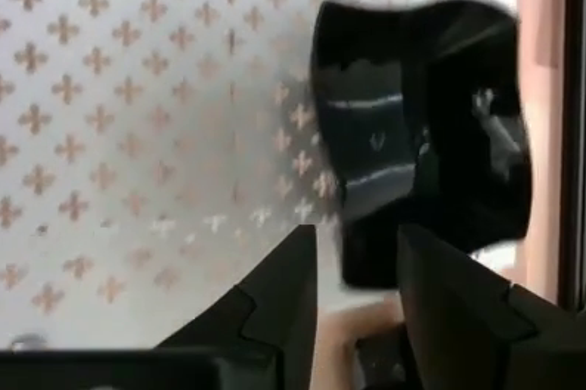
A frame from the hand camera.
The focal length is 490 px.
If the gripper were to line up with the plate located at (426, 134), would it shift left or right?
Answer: right
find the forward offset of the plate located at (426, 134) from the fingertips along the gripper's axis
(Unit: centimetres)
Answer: 6.4 cm
